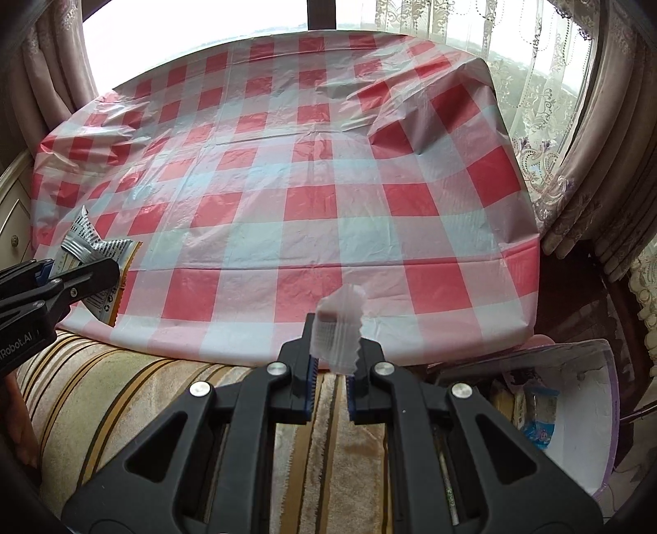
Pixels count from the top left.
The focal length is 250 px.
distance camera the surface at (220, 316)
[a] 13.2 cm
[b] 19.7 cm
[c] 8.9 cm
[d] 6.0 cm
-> [b] 19.7 cm
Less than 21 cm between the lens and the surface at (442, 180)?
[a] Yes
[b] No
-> [b] No
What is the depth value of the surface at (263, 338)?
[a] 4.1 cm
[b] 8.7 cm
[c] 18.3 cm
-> [c] 18.3 cm
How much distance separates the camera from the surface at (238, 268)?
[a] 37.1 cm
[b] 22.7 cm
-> [b] 22.7 cm
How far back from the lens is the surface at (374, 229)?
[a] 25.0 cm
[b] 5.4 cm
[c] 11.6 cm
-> [a] 25.0 cm
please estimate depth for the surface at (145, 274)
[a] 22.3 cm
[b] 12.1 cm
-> [a] 22.3 cm
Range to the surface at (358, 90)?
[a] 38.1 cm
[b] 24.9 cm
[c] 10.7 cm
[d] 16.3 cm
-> [a] 38.1 cm
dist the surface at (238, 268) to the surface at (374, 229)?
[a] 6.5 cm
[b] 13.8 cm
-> [b] 13.8 cm
